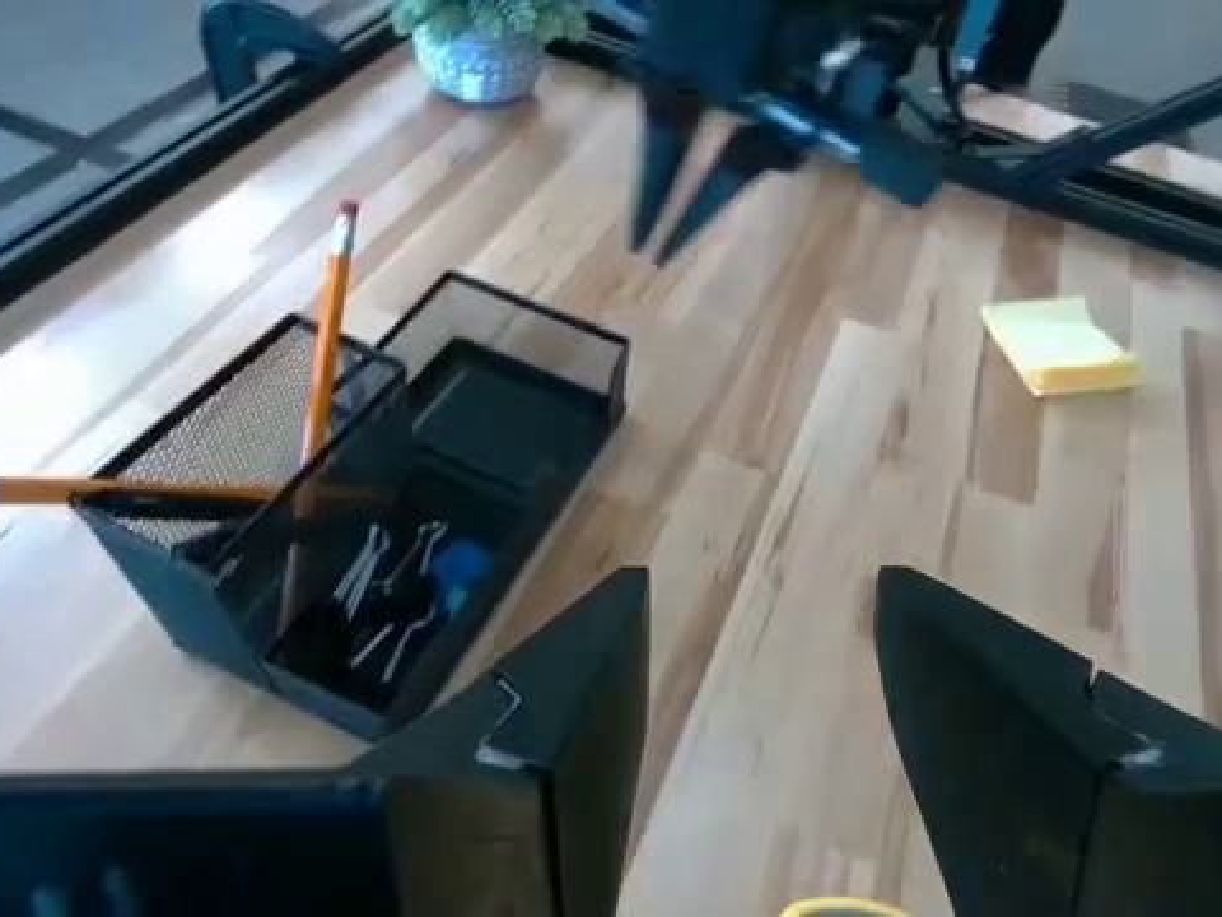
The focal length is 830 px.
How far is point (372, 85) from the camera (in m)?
0.62
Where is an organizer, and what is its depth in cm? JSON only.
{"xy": [479, 403], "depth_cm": 43.5}
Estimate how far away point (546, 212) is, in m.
0.55
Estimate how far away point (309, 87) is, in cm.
59.1
